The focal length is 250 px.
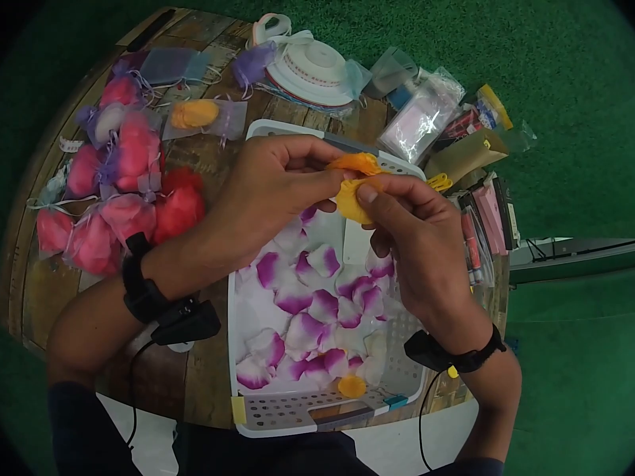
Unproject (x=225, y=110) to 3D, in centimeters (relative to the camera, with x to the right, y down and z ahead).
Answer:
(-12.9, -17.8, 29.1)

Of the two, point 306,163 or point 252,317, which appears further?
point 252,317

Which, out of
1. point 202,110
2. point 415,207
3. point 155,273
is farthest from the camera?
point 202,110

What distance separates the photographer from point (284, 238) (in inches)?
12.09

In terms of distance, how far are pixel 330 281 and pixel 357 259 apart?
5.7cm

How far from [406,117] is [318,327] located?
405 mm

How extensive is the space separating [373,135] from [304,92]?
154 mm

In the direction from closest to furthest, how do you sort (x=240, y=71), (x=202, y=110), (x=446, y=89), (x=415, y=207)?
(x=415, y=207) → (x=202, y=110) → (x=240, y=71) → (x=446, y=89)

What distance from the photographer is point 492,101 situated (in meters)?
0.38

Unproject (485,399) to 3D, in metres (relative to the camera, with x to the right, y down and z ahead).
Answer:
(0.216, 0.209, 0.207)

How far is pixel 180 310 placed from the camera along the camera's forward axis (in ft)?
0.60

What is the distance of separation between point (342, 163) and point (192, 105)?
0.24 metres

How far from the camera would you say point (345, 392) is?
0.28 metres

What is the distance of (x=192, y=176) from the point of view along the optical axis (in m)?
0.26

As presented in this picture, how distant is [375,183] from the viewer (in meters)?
0.19

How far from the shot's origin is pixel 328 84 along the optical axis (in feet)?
1.24

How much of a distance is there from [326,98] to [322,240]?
257 mm

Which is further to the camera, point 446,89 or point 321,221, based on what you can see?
point 446,89

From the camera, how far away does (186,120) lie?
26.0 centimetres

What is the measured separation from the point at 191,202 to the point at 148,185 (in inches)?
2.14

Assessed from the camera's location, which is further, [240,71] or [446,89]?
[446,89]

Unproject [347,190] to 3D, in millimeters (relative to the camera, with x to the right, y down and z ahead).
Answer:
(23, -37, 189)

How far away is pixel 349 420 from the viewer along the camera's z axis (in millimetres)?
222
